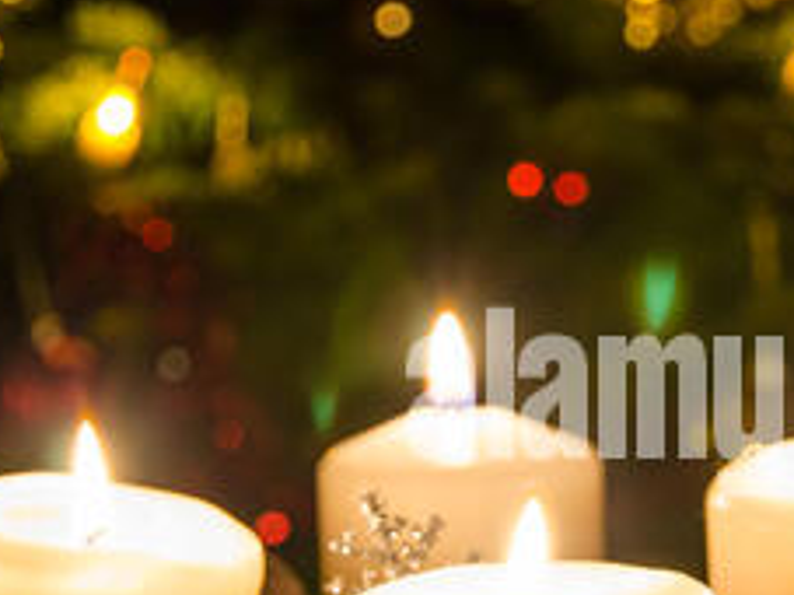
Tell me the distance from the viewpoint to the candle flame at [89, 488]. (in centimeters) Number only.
44.6
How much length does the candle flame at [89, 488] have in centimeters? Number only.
2.2
